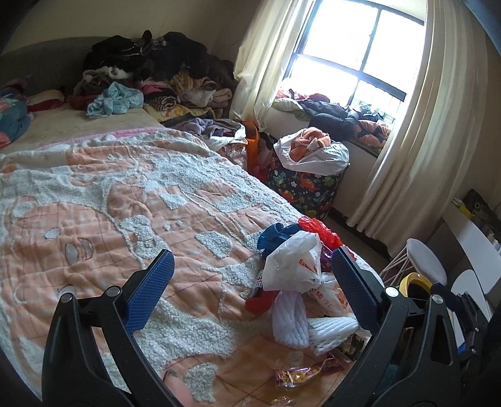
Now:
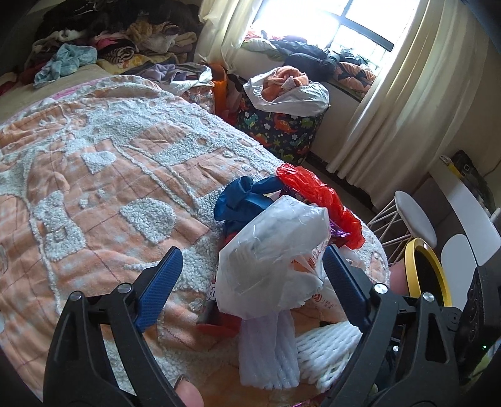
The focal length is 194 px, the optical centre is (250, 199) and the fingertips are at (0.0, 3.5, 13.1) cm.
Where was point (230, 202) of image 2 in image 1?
[268, 238]
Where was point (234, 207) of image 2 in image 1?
[270, 240]
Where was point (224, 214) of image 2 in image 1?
[263, 245]
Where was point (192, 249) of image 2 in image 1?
[243, 264]
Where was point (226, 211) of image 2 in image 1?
[265, 243]
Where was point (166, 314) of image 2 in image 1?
[226, 296]
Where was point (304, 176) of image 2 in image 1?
[315, 223]
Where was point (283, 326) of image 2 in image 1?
[299, 308]
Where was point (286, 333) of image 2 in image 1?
[300, 312]
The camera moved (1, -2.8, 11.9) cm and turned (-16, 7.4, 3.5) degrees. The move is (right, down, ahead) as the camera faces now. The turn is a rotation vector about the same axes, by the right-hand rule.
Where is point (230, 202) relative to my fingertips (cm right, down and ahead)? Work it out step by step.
Match in image 1: (268, 238)
Lens distortion: small
With the camera's turn undone = (268, 238) rotated by (16, -7.4, -3.5) degrees = (243, 183)
Disparity in y = 183 - 202 = -19 px
Pixels from centre = 183 - 199 = -16 px
Depth = (focal length · move down - pixels from centre · move ahead) / disparity = (194 · (-2.8) - (-16) · 11.9) / (-19) = (-543.2 - (-190.4)) / (-19) = -352.8 / (-19) = 18.6 cm
Right of the camera = (x - centre x) · depth / focal length = (230 - 250) · 18.6 / 194 = -1.9 cm
Down from the camera = (y - centre y) · depth / focal length = (202 - 199) · 18.6 / 194 = 0.3 cm
From the fingertips = (right, down, depth) - fingertips = (-1.9, 0.3, 18.6) - (0.0, 3.5, 13.1) = (-1.9, -3.2, 5.5) cm
Between the fingers? no
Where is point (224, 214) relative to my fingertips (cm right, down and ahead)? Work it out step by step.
Match in image 1: (263, 245)
Lens distortion: small
With the camera's turn undone = (263, 245) rotated by (16, -7.4, -3.5) degrees = (239, 190)
Disparity in y = 190 - 214 = -24 px
Pixels from centre = 190 - 199 = -9 px
Depth = (focal length · move down - pixels from centre · move ahead) / disparity = (194 · (-2.8) - (-9) · 11.9) / (-24) = (-543.2 - (-107.1)) / (-24) = -436.1 / (-24) = 18.2 cm
Right of the camera = (x - centre x) · depth / focal length = (224 - 250) · 18.2 / 194 = -2.4 cm
Down from the camera = (y - centre y) · depth / focal length = (214 - 199) · 18.2 / 194 = 1.4 cm
From the fingertips = (right, down, depth) - fingertips = (-2.4, 1.4, 18.2) - (0.0, 3.5, 13.1) = (-2.4, -2.1, 5.1) cm
Between the fingers? no
